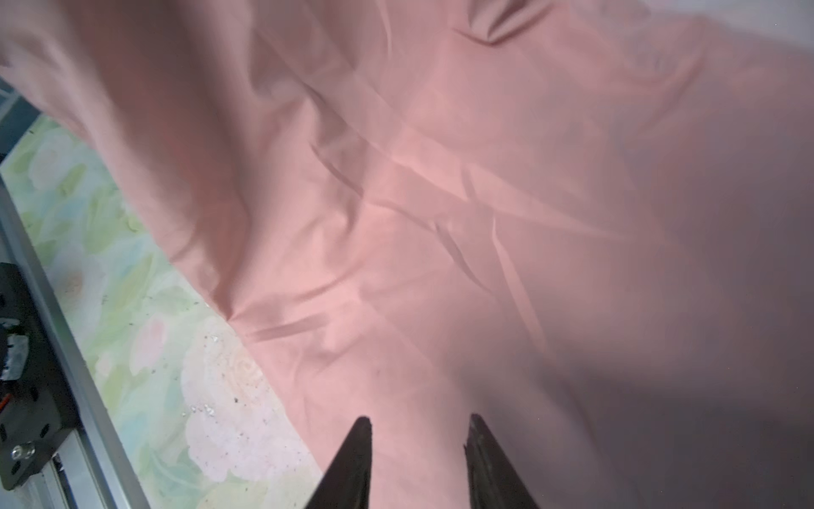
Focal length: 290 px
Looking at this photo, what's the depth of the pink fabric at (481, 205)? Report lengths in centimeters. No need to be exact. Answer in a sentence. -> From the viewpoint of this photo, the pink fabric is 17 centimeters away.
How far must I translate sideways so my jaws align with the pink fabric? Report lengths in centimeters. No need to be exact. Answer in a sentence. -> For the fingers to line up with the pink fabric, the hand should shift 4 centimeters to the right.
Which way, up or down in its own camera frame, should the end effector shift to point directly at the pink fabric? Answer in a sentence. -> Seen from the hand camera, aiming at the pink fabric calls for a shift up.
